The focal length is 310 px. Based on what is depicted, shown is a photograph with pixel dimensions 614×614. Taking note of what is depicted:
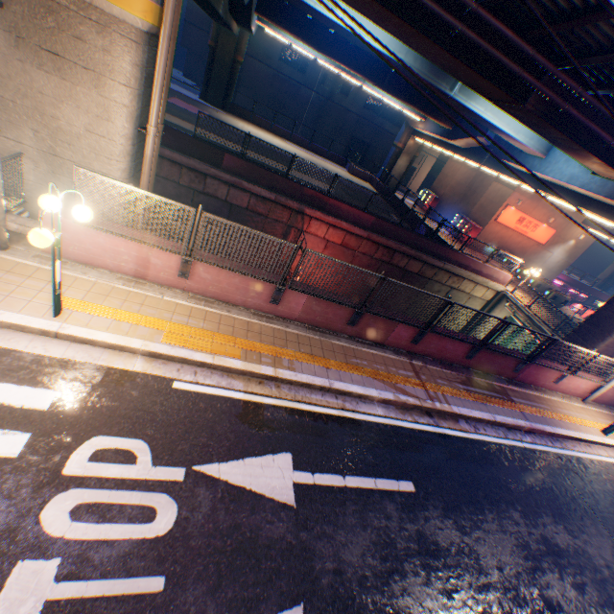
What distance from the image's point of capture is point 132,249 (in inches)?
271

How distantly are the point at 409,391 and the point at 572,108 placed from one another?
11924 millimetres

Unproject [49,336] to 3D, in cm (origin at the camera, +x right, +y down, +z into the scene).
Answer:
(-461, 52, 550)

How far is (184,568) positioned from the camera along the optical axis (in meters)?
3.91

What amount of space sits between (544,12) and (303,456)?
44.1ft

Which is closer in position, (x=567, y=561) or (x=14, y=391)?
(x=14, y=391)

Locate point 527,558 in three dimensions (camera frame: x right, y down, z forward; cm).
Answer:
(440, 503, 613)

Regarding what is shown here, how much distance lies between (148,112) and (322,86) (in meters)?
43.5

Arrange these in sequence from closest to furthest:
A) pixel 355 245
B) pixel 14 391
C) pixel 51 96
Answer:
pixel 14 391, pixel 51 96, pixel 355 245

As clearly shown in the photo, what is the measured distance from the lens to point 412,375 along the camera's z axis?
9.07m

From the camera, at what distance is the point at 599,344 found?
44.7ft

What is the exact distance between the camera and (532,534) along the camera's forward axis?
6.65 meters

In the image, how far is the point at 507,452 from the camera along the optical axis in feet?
27.9

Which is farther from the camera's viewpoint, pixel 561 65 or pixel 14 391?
pixel 561 65

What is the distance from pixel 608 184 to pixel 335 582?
1947cm

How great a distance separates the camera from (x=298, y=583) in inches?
169

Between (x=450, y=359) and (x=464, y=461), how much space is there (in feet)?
12.2

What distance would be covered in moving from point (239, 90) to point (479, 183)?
32150 mm

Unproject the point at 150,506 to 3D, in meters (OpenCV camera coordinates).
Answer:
(-2.18, 2.76, 4.26)

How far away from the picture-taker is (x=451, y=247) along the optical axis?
2045 centimetres

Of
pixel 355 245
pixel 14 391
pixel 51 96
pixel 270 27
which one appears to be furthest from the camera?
pixel 270 27

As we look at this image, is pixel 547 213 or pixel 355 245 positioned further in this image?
pixel 547 213

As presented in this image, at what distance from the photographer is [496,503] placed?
22.7 ft
